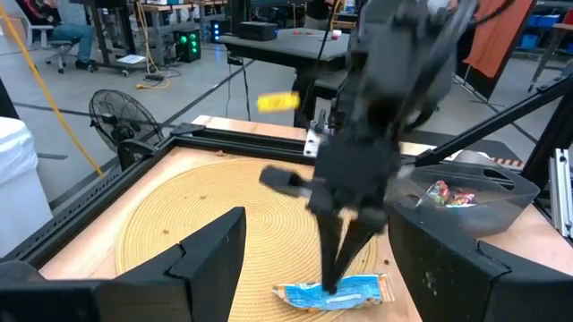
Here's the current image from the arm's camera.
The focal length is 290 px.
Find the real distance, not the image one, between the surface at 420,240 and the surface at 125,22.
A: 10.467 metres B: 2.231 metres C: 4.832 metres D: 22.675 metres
C
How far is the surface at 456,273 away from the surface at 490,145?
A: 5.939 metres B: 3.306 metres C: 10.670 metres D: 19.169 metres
B
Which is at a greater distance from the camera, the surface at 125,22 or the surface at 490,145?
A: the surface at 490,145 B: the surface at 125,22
B
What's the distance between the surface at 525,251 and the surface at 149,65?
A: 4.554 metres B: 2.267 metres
A
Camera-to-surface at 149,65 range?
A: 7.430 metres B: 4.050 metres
B
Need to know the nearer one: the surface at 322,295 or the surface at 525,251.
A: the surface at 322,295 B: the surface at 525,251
A
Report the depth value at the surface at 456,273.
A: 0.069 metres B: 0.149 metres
A
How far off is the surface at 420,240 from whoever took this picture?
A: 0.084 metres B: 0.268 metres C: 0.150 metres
A
